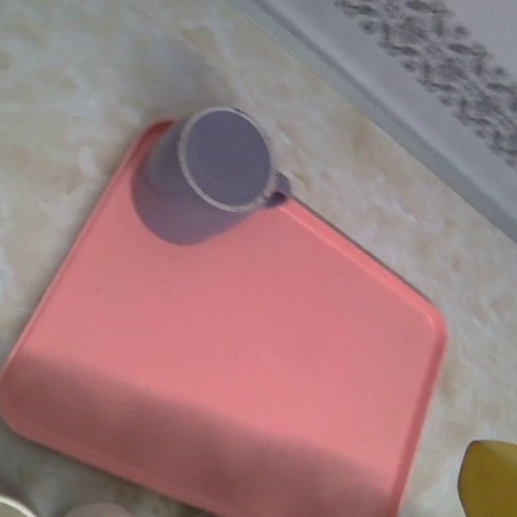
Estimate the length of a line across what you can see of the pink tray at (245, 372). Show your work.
True size ≈ 27.5 cm
Edge pixels: (172, 495), (328, 225)
Size in pixels = √((328 − 172)² + (495 − 225)²) = 312 px
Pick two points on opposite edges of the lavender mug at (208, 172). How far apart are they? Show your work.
True size ≈ 11.2 cm
Edge pixels: (136, 209), (268, 143)
Size in pixels = √((268 − 136)² + (209 − 143)²) = 148 px
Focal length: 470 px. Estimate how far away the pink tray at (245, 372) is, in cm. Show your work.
Depth = focal length × true size / size in pixels = 470 × 27.5 / 312 = 41.4 cm
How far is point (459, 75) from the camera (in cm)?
46.6
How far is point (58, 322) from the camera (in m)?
0.34
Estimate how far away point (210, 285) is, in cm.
39.3
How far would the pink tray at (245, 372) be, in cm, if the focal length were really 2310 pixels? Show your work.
Depth = focal length × true size / size in pixels = 2310 × 27.5 / 312 = 203.6 cm
